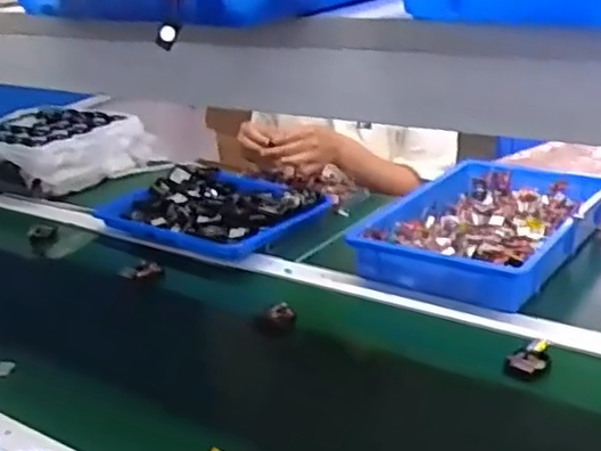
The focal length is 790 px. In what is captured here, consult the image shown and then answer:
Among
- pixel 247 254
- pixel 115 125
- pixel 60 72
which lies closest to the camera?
pixel 60 72

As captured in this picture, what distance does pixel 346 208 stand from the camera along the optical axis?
1248 millimetres

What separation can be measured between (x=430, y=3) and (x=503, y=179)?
0.888 metres

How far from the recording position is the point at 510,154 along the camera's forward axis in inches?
107.30

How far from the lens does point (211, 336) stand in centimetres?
183.9

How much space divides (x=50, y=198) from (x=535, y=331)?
0.921 m

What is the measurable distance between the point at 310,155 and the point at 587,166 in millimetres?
1551

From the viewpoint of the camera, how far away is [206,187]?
129.6 cm

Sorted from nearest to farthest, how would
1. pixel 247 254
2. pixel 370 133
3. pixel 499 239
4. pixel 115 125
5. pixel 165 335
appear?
pixel 499 239
pixel 247 254
pixel 370 133
pixel 115 125
pixel 165 335

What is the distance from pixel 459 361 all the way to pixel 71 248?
697 mm

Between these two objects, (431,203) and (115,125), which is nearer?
(431,203)

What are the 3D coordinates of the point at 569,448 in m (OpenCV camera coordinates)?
(0.248, 0.205, 0.728)

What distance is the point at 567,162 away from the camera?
8.348 feet

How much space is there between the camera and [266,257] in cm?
108.5

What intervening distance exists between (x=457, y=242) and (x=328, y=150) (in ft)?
1.035

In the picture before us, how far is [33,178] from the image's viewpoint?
54.38 inches

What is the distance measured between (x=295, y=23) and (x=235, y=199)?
806mm

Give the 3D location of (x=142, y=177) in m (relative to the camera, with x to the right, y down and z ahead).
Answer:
(-0.300, -0.092, 1.499)

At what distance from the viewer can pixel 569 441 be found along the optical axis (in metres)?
0.733

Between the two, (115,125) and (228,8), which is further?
(115,125)

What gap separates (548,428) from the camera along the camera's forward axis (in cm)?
74.6

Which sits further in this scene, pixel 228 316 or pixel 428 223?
pixel 228 316

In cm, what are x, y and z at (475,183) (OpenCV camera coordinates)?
(27.1, -6.4, 123.1)
